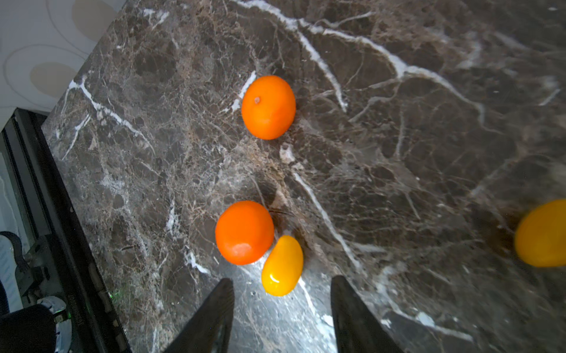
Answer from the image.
1. Is the small yellow fruit located at (281, 271) positioned within 3.8 cm of the gripper's forward line of sight? Answer in JSON.
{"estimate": true}
2. To drag the small yellow fruit located at (281, 271) across to the orange located at (268, 102), does it go up or down in the image? Answer in JSON.
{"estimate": "up"}
